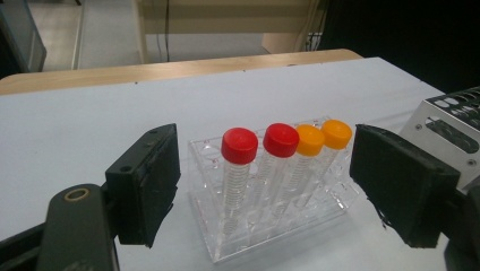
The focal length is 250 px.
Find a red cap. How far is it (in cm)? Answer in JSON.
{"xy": [239, 140], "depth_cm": 13.9}
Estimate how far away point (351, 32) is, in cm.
134.0
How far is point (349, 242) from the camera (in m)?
0.239
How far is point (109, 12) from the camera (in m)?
2.701
